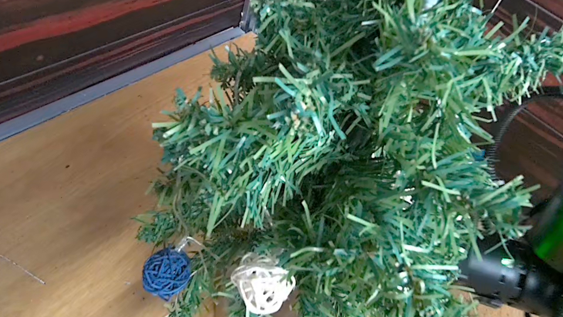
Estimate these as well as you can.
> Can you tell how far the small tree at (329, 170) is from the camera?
Its depth is about 7.7 in.
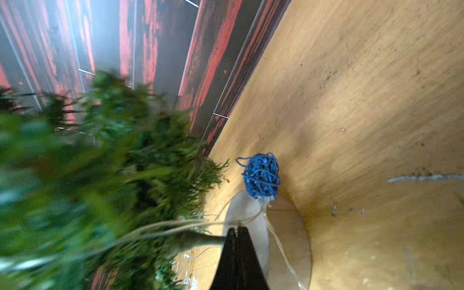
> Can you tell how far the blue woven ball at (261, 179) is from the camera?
Its depth is about 6.3 in.
